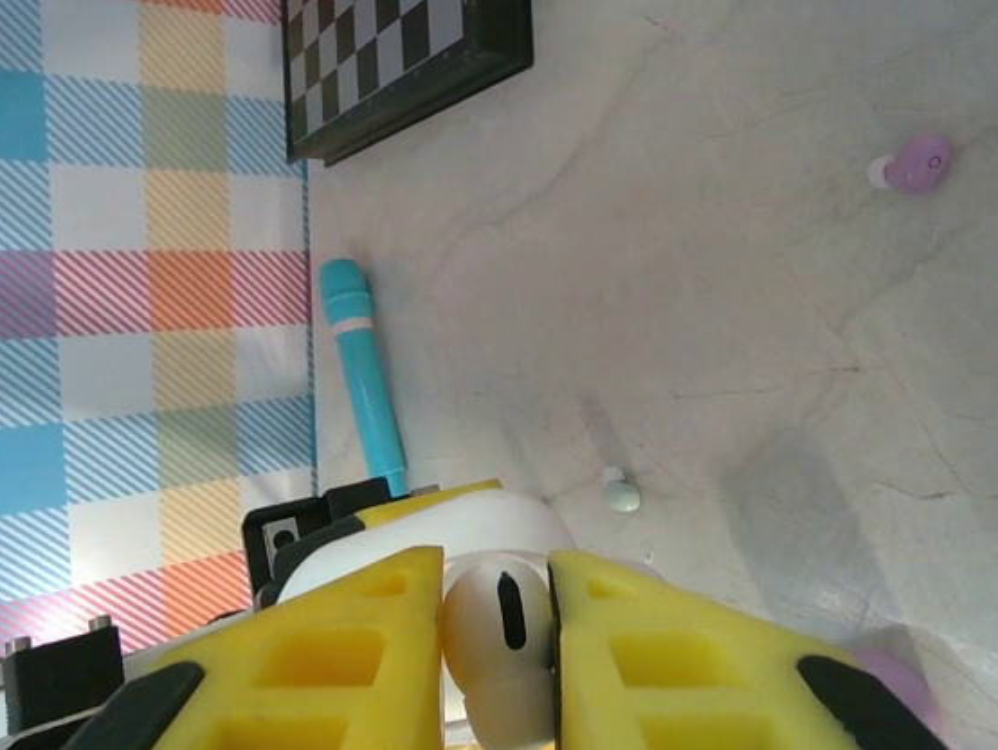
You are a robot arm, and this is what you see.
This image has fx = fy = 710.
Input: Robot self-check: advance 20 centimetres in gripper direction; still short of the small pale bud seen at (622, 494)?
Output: Yes
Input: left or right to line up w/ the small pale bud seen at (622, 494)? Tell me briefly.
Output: Right.
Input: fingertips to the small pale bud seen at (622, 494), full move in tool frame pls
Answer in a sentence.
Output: Move 7.1 centimetres to the right, 18.3 centimetres down and 23.6 centimetres forward.
